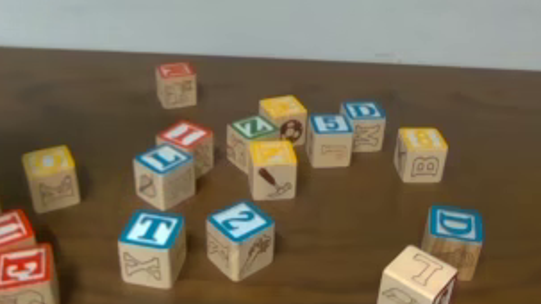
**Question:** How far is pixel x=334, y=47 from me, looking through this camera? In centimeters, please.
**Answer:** 61.9

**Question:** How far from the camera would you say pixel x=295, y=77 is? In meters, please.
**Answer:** 0.586

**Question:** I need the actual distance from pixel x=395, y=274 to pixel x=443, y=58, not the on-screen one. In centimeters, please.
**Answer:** 37.7

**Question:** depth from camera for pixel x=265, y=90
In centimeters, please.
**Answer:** 55.9

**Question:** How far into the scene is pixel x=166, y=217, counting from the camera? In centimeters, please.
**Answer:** 33.9

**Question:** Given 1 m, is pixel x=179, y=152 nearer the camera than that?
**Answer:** Yes

